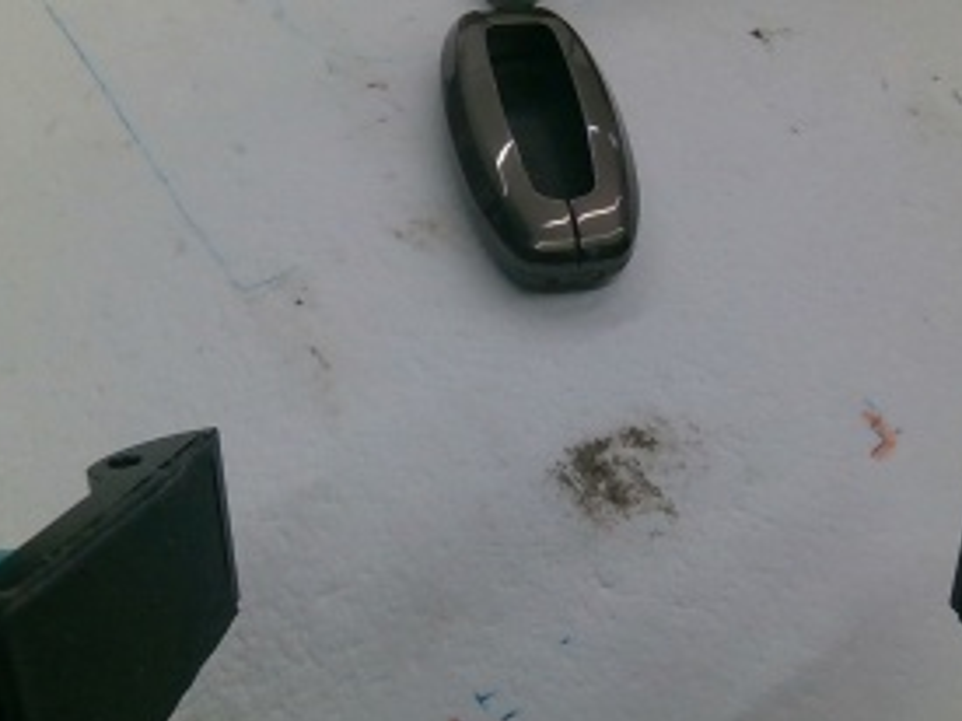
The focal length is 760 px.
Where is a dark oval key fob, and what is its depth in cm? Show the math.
Location: (529, 110)
Edges: (461, 170), (619, 125)
Size in the image = √((619 - 461)² + (170 - 125)²) = 164 px
Physical size ≈ 3.8 cm
Depth = focal length × physical size / size in the image = 760 × 3.8 / 164 = 17.6 cm
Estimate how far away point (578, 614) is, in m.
0.132
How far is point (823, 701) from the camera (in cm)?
12.7
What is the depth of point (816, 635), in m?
0.133
